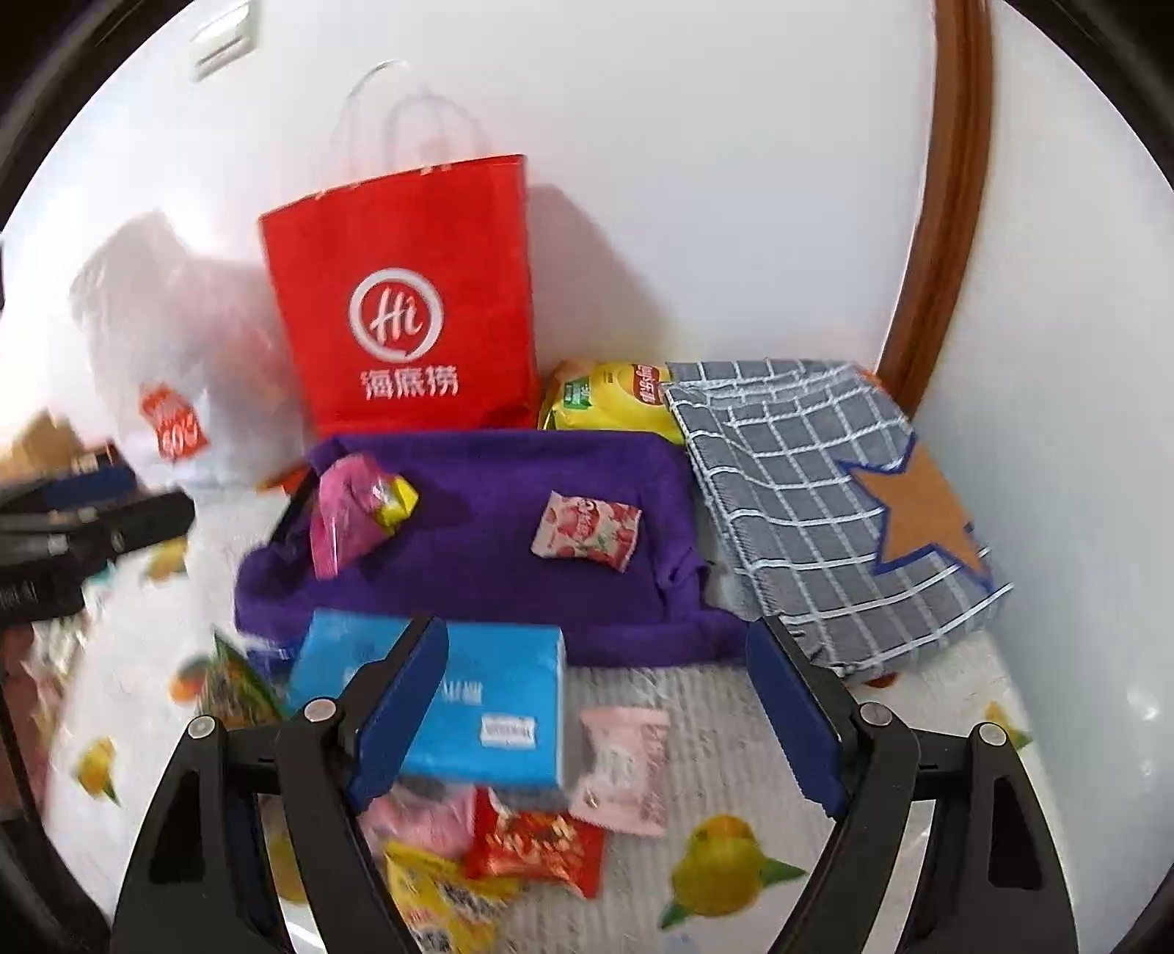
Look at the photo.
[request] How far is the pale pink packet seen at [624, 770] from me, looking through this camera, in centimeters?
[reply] Roughly 21.4cm.
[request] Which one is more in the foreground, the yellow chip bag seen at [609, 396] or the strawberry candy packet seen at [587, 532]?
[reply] The strawberry candy packet, by the look of it.
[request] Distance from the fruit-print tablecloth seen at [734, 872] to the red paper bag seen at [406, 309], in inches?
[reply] ~17.9in
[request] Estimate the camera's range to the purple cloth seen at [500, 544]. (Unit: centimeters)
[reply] The depth is 34.8cm.
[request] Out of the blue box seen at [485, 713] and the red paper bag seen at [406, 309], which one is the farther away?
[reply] That's the red paper bag.
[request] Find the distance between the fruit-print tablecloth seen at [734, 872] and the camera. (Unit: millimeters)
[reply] Roughly 178mm.
